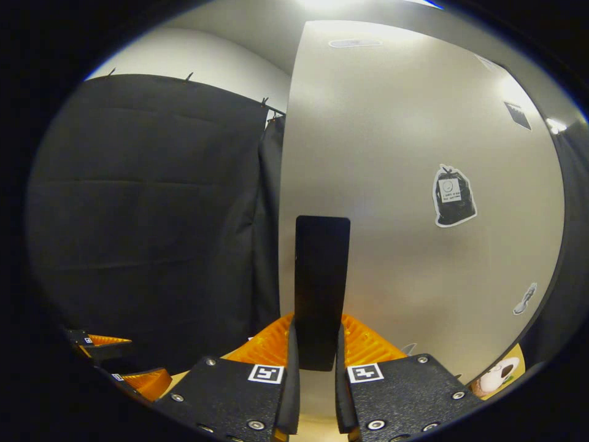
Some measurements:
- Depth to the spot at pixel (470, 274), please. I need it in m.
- 0.101 m.
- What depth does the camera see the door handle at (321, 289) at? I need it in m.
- 0.108 m.
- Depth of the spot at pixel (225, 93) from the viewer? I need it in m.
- 0.788 m.
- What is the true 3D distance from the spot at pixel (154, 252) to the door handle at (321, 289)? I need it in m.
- 0.803 m.
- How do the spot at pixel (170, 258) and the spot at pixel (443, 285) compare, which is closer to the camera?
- The spot at pixel (443, 285).
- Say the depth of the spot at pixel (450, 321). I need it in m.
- 0.105 m.
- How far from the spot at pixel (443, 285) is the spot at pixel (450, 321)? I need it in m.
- 0.048 m.
